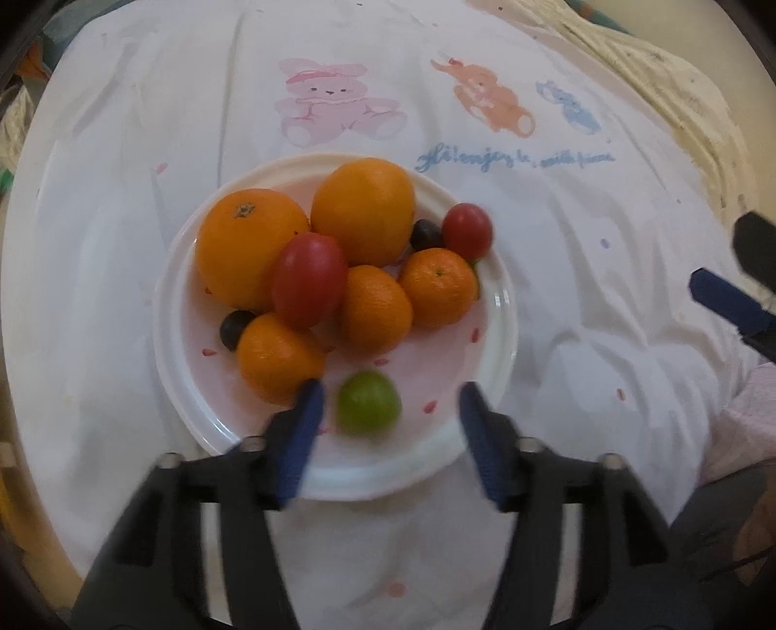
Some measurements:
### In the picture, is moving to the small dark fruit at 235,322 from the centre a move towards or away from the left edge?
towards

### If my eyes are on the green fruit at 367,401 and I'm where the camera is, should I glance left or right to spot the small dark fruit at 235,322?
left

